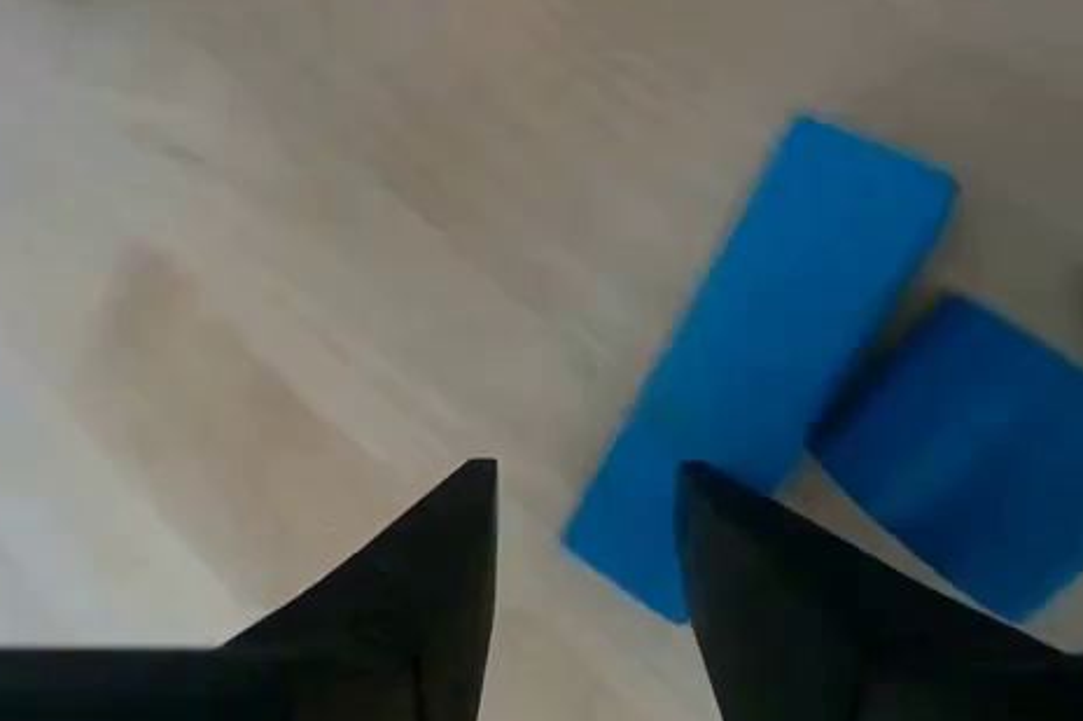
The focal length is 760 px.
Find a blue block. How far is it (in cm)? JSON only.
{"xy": [836, 232], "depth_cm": 10.0}
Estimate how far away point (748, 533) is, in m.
0.086
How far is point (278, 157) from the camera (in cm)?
15.7
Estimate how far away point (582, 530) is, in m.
0.116
